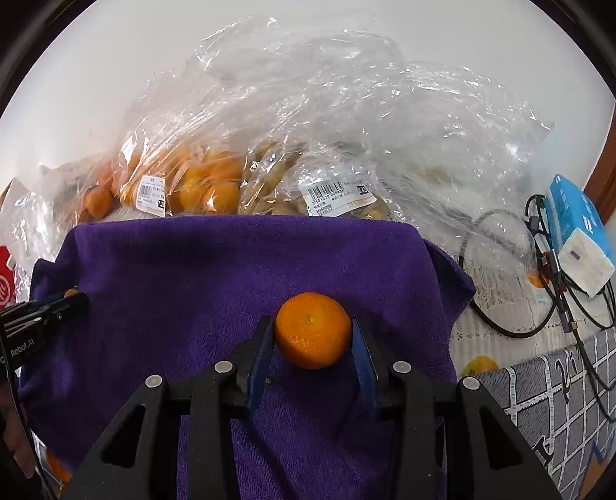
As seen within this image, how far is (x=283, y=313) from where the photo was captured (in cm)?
11.3

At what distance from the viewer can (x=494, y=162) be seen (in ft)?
0.515

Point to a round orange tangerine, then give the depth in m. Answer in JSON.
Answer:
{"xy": [312, 331], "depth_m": 0.103}

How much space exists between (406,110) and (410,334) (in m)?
0.158

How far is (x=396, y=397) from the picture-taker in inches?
2.53

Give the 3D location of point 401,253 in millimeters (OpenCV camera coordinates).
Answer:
(51, -5, 130)

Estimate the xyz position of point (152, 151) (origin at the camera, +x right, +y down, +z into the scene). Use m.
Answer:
(-0.172, -0.119, 0.192)

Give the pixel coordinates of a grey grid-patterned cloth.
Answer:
(558,404)

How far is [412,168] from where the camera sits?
0.166 metres

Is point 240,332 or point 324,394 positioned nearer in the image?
point 324,394

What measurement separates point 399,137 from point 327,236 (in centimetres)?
10.3

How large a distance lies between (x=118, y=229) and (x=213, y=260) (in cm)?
10.2

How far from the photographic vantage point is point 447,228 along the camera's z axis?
0.169m

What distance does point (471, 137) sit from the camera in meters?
0.146

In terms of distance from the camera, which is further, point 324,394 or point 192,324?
point 192,324

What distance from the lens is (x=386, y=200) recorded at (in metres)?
0.155

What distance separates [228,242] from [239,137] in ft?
0.374

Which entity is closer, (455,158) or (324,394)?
(324,394)

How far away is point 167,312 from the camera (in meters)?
0.140
